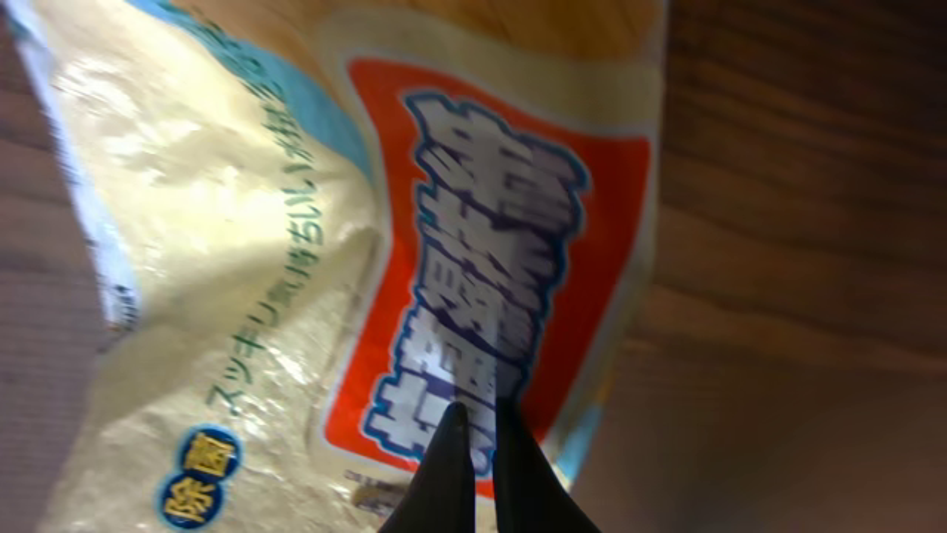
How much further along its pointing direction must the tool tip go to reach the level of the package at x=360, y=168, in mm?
42 mm.
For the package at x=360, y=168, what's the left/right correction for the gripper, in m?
It's 0.026 m left.
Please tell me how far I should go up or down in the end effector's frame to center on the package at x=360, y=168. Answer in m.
Move 0.044 m up.
